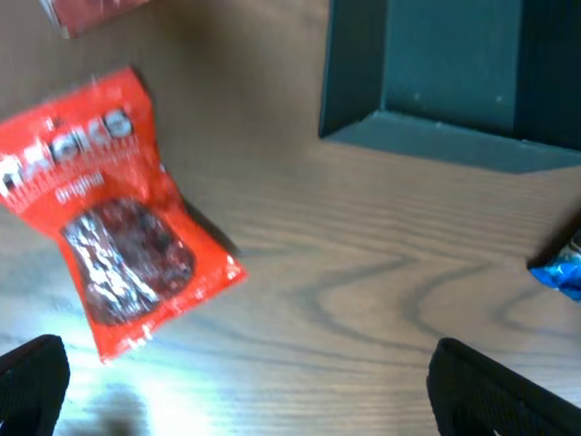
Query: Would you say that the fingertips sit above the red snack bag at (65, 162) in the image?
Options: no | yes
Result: no
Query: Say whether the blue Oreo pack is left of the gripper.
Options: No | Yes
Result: No
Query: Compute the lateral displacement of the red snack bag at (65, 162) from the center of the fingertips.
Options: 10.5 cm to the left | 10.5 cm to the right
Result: 10.5 cm to the left
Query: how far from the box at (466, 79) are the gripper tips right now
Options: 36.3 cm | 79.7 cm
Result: 36.3 cm
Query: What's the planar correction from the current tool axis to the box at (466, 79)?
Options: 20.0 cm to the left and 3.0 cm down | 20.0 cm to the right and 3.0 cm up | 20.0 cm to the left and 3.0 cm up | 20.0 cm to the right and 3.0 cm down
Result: 20.0 cm to the right and 3.0 cm up
